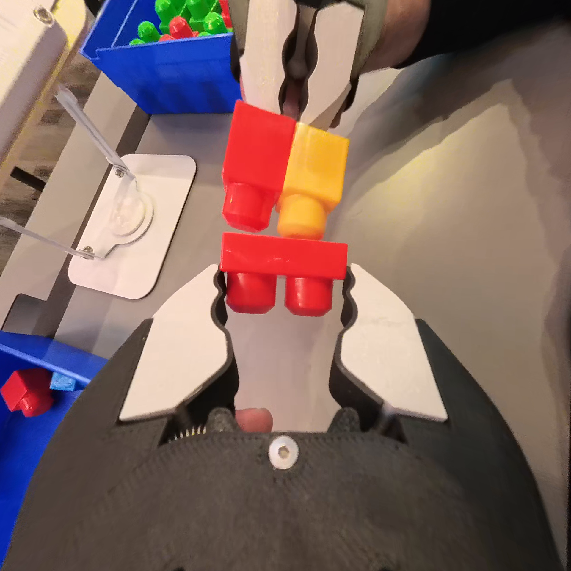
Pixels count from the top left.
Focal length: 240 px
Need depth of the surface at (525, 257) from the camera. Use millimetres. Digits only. 220
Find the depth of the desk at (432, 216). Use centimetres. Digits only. 25.1
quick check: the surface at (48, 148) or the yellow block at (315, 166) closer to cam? yellow block at (315, 166)
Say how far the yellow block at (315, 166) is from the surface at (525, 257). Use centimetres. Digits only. 22.9
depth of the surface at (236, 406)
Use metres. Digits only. 0.256
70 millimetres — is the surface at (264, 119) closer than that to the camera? No.
